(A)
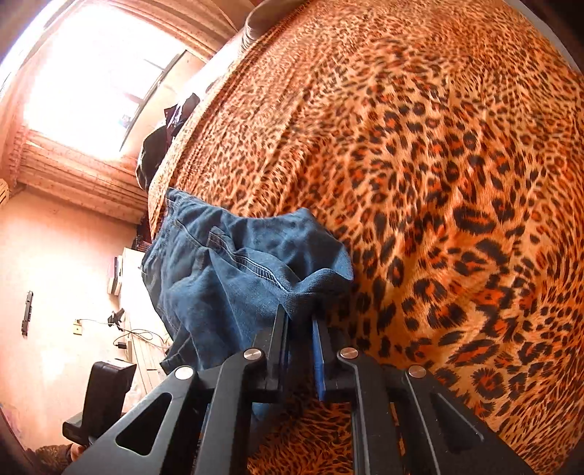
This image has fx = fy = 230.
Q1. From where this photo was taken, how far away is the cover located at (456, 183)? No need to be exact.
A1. 133 mm.

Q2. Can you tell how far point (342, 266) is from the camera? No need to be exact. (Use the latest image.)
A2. 155 mm.

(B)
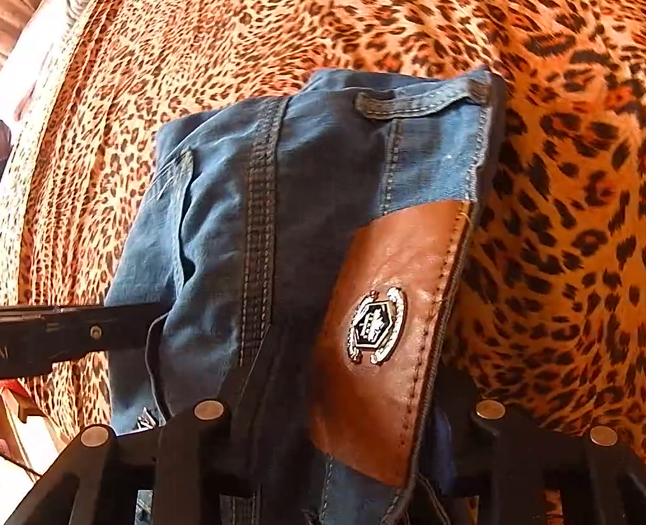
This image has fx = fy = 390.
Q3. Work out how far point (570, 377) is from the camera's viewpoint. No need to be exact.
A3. 134 mm.

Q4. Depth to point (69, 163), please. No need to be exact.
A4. 373 mm.

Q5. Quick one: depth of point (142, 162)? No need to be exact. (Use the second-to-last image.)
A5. 1098 mm.

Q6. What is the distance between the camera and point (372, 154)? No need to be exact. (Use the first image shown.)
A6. 181 mm.

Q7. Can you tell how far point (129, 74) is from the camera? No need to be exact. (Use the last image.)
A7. 359 mm.

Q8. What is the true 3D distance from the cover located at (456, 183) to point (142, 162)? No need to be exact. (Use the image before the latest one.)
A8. 1558 mm.

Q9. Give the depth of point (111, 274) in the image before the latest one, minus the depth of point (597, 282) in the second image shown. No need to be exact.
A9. 1453 mm.

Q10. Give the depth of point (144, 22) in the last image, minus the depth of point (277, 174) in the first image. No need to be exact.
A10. 138 mm.

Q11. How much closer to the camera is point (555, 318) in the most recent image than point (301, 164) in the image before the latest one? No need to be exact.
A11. 80 mm.

